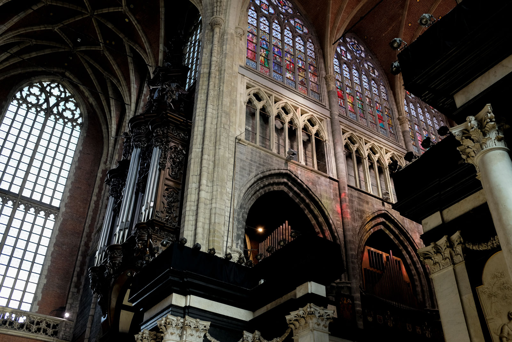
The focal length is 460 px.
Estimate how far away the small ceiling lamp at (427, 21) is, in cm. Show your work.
Edges: (420, 25), (432, 15)
Actual span ≈ 23.4 cm
Apparent span = √((432 - 420)² + (25 - 15)²) = 16 px
Depth = focal length × actual span / apparent span = 460 × 23.4 / 16 = 672.8 cm
